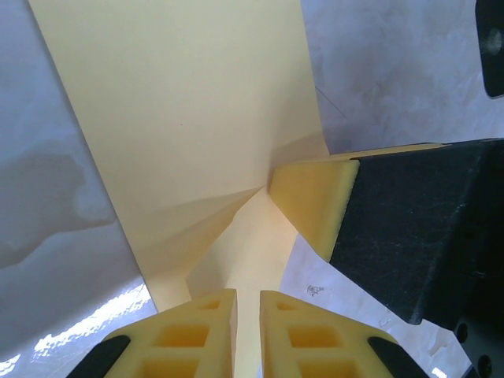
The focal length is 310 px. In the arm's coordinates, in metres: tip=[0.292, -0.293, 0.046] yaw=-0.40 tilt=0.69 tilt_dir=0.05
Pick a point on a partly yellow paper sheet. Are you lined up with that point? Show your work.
Partly yellow paper sheet: at (191, 92)
Going straight down, the gripper lands at: (200, 269)
Offset right in the picture ≈ -0.001 m
Offset up in the picture ≈ 0.065 m
Picture right, in the arm's axes = (cos(yaw), sin(yaw)) = (cos(-0.40), sin(-0.40)) = (0.921, -0.389)
Picture up, in the arm's axes = (-sin(yaw), cos(yaw)) = (0.389, 0.921)
Move = offset right × picture right + offset up × picture up = -0.001 × (0.921, -0.389) + 0.065 × (0.389, 0.921) = (0.024, 0.060) m
New position = tip + move = (0.292, -0.293) + (0.024, 0.060) = (0.316, -0.233) m
Length of the move = √(0.024² + 0.060²) = 0.065 m
Lined up (within 0.02 m)? 0.065 ≥ 0.02, so no
